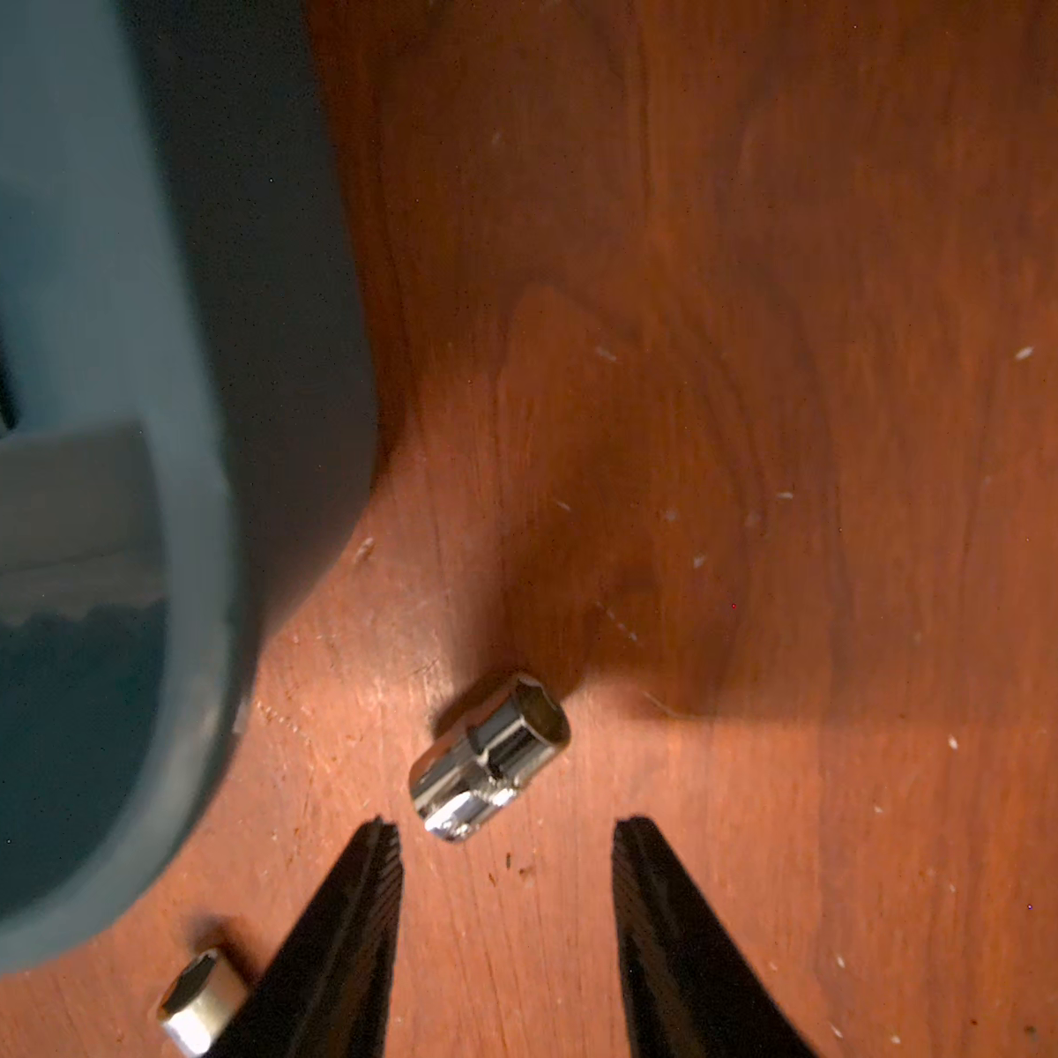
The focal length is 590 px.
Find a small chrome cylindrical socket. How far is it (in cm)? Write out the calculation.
Position in the image: (482, 762)
Edges: (423, 822), (549, 696)
Size in pixels = sqrt((549 - 423)**2 + (822 - 696)**2) = 178 px
Real size ~ 3.1 cm
Depth = focal length * real size / size in pixels = 590 * 3.1 / 178 = 10.3 cm
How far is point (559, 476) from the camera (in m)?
0.102
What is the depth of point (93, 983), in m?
0.157
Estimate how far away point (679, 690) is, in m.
0.111
